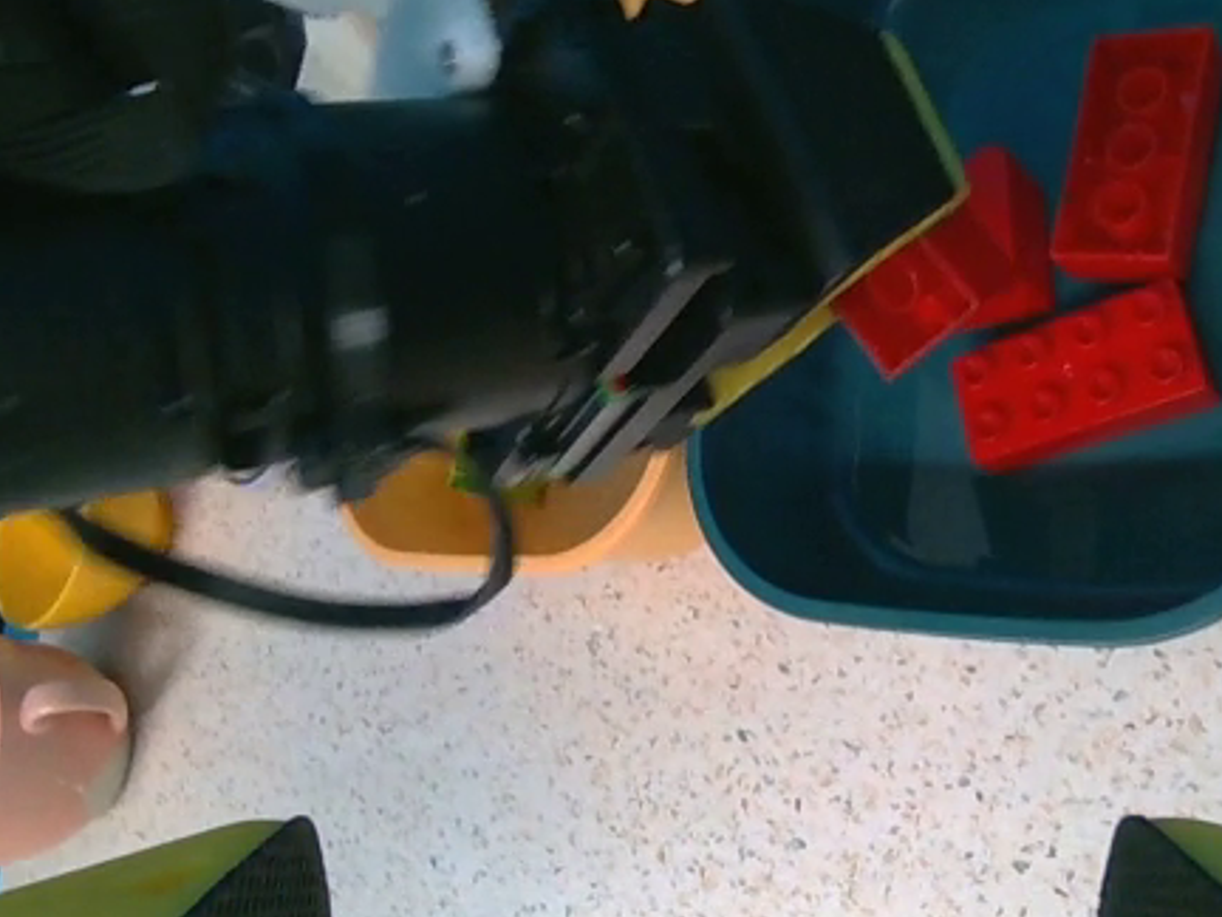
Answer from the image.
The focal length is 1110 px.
the red lego at (x=1135, y=182) len:
67 mm
the red lego at (x=1135, y=182) width (real):
35 mm
the red lego at (x=1135, y=182) range from camera:
292 mm
